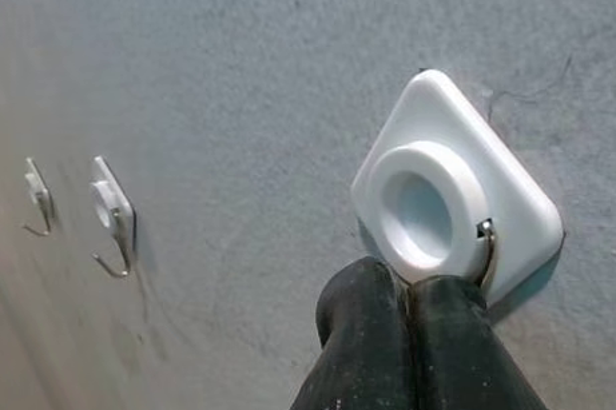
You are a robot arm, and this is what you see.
[request] Can the hand, opened 10 cm, get around the white wall hook near <446, 203>?
1: No 2: Yes
[reply] 2
